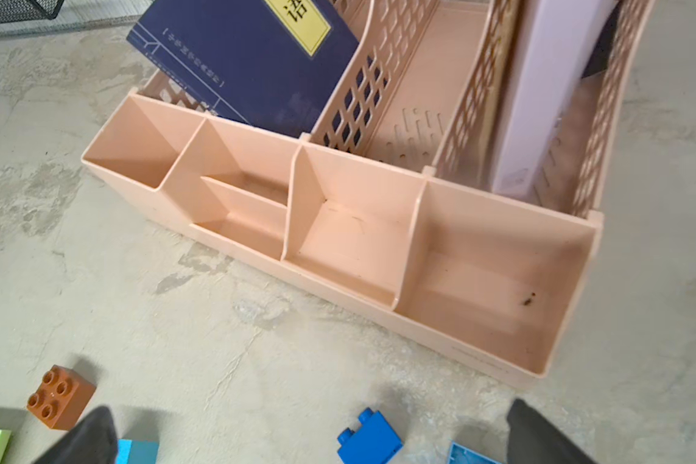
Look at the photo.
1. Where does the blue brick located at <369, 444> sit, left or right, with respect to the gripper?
Right.
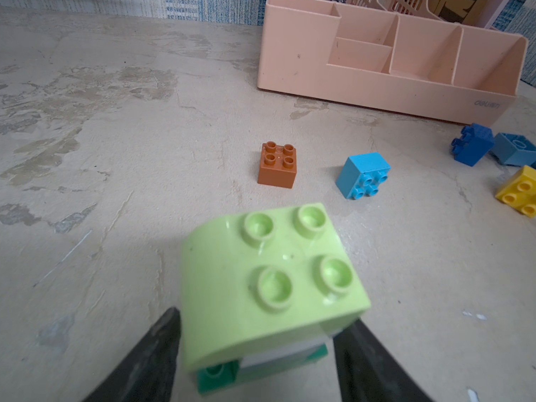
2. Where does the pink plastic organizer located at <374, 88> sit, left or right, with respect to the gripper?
Right.
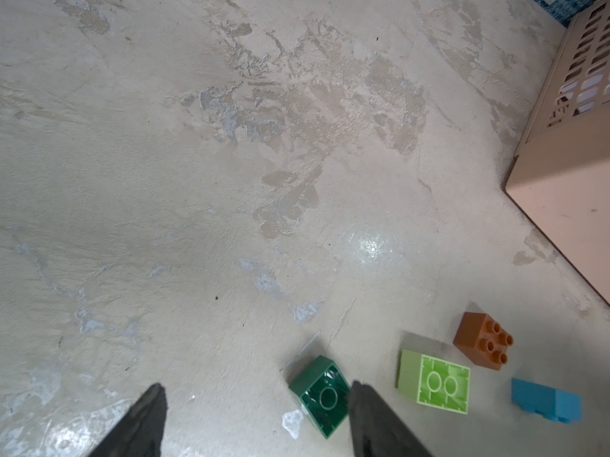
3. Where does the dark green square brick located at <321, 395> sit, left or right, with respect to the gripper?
Right.
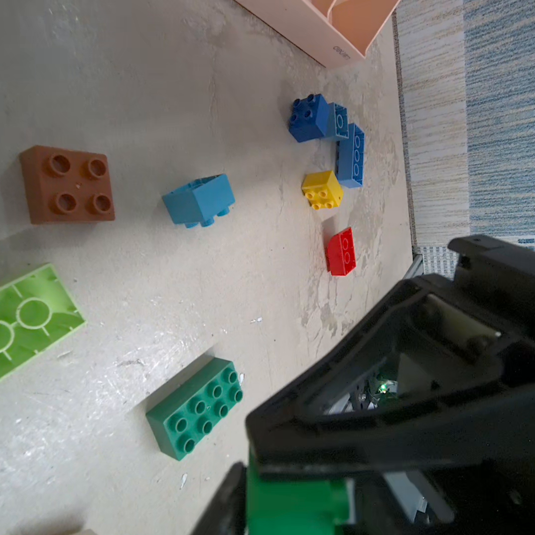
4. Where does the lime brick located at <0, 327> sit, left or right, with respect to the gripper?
Left.
